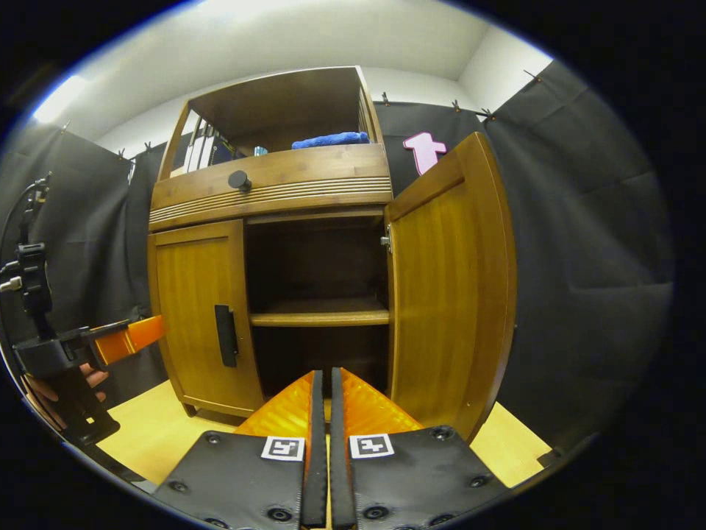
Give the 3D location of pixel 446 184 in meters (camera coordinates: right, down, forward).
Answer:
(0.093, -0.088, 0.205)

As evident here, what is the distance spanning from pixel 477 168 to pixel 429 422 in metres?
0.325

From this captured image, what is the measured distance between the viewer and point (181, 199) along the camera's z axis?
420 mm

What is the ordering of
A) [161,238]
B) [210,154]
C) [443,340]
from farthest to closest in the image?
[210,154] > [161,238] > [443,340]

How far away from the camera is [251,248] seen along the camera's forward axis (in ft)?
1.513

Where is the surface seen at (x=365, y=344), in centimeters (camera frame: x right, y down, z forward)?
(5.1, 33.0, 82.7)

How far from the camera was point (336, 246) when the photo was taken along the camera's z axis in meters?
0.818

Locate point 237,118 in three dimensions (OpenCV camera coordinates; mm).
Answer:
(-426, -663, 674)

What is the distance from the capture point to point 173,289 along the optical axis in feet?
1.374

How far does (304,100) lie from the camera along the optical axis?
659 millimetres

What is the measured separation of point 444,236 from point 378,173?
0.274m

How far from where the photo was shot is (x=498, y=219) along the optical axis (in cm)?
14.3

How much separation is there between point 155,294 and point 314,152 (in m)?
0.525

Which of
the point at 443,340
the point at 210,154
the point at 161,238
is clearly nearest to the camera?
the point at 443,340

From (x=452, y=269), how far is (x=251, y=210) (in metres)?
0.385

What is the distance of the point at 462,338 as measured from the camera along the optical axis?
196 mm

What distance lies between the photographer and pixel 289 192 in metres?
0.430

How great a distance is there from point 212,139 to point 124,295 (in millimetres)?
951

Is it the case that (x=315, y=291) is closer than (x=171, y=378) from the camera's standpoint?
No

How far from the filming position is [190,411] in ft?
1.484

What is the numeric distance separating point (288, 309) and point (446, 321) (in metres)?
0.406

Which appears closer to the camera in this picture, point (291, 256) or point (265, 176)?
point (265, 176)

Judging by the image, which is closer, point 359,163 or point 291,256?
point 359,163
